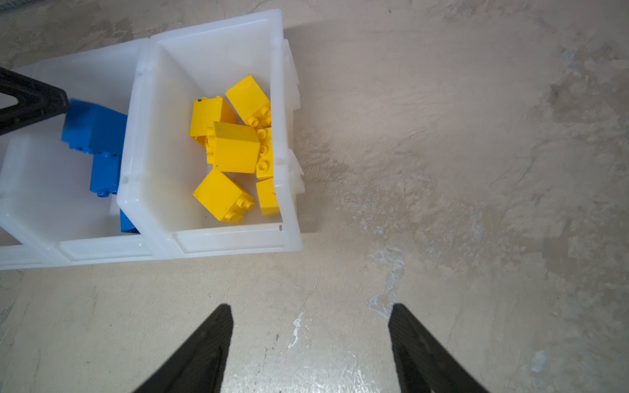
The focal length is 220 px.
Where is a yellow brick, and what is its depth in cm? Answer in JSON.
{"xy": [237, 152], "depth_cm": 20.2}
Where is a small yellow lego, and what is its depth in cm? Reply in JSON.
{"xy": [219, 193], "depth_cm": 20.1}
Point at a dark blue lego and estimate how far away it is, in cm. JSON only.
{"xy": [95, 126], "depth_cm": 20.2}
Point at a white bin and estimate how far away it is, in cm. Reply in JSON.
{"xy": [197, 60], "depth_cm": 20.3}
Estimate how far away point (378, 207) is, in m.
0.210
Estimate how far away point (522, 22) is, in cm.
22.7
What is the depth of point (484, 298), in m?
0.181
